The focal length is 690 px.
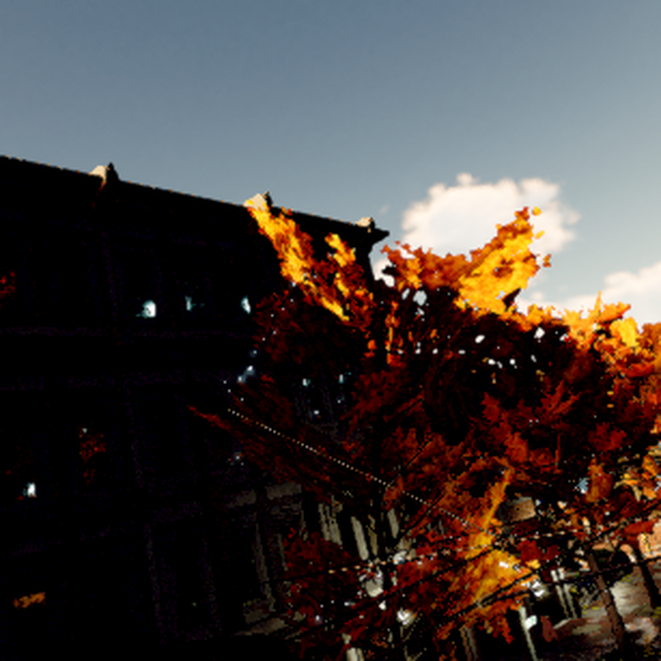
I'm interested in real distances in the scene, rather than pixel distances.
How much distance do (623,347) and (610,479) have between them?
977 centimetres

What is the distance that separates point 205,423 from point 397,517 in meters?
6.89

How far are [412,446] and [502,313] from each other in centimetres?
378

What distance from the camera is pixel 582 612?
87.8ft

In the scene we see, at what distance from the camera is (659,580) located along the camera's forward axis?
28997 millimetres

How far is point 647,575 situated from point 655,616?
5.28 ft

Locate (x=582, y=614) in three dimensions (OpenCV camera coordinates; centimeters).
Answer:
(895, 995, 2618)

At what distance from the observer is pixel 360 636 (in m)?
12.4

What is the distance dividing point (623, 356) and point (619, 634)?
12129mm

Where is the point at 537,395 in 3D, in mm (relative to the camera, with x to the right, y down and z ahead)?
(6040, 1768, 20782)

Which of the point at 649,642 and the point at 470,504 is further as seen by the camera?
the point at 649,642

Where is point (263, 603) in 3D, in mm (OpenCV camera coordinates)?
(-1559, 6118, 16447)

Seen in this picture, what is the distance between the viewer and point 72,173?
15.3 metres

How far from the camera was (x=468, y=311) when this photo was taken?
1342cm

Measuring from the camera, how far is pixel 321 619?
43.1 feet

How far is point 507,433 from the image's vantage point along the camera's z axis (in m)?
20.8

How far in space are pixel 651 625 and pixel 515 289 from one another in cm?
1447

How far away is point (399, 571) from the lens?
12.3m

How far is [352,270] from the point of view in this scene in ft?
42.2
